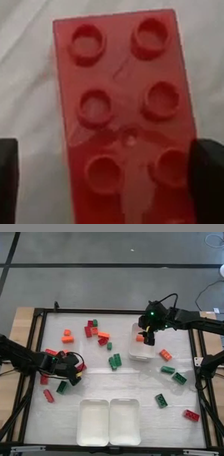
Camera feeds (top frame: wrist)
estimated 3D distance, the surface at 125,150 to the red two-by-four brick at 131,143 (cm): 0.2
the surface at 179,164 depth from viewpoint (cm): 11.7
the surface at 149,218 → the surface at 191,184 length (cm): 1.3
